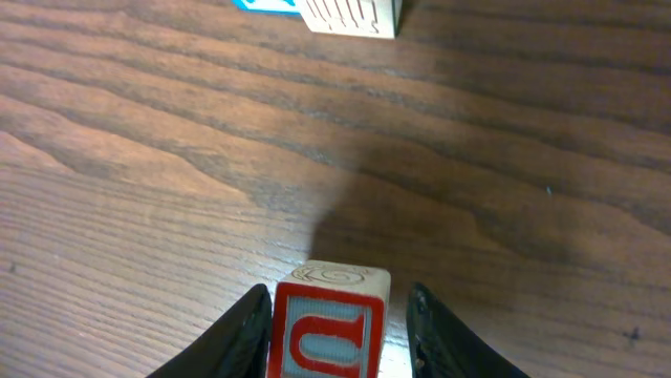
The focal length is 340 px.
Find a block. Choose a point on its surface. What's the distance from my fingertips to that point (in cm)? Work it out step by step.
Where the fingertips would meet: pixel (331, 312), depth ≈ 9.5 cm
Block: pixel (331, 295), depth ≈ 8.2 cm
Ahead = object depth − fingertip depth = 8.2 − 9.5 = -1.3 cm
Right of the fingertips ≈ 0.0 cm
Down from the fingertips ≈ -0.9 cm
Total distance = √(ahead² + right² + down²) = √((-1.3)² + 0.0² + (-0.9)²) = 1.6 cm
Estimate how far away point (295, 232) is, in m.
0.12
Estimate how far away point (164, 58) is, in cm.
13.6
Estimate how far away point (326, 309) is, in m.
0.08
